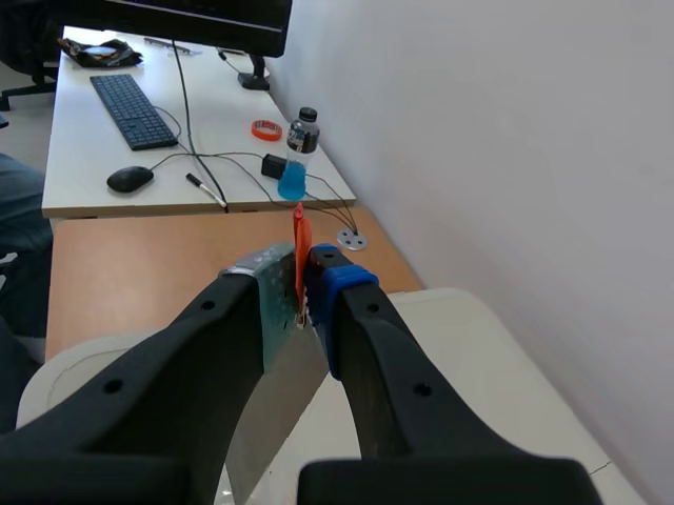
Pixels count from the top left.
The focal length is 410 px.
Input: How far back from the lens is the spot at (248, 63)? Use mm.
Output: Around 1604 millimetres.
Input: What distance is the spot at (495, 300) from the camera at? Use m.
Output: Around 0.74 metres.
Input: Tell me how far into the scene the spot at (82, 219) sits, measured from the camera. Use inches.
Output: Around 31 inches.
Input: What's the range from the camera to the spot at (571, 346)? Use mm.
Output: Around 617 millimetres.
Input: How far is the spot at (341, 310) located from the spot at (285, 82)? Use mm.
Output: Around 1544 millimetres.
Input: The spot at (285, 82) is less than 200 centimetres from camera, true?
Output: Yes.
